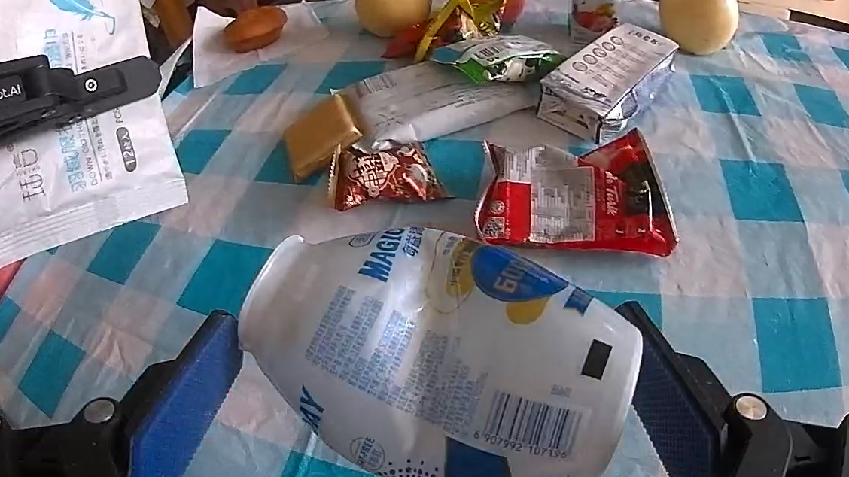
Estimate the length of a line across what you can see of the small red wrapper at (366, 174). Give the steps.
Real size ≈ 6.3 cm
Endpoints: (329, 179), (432, 167)
Size in pixels = sqrt((432 - 329)^2 + (179 - 167)^2) = 104 px
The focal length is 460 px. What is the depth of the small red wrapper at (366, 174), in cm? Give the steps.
Depth = focal length * real size / size in pixels = 460 * 6.3 / 104 = 27.9 cm
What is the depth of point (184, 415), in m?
0.08
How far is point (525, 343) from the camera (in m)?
0.09
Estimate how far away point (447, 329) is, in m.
0.09
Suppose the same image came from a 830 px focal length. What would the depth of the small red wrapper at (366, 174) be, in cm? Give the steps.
Depth = focal length * real size / size in pixels = 830 * 6.3 / 104 = 50.3 cm
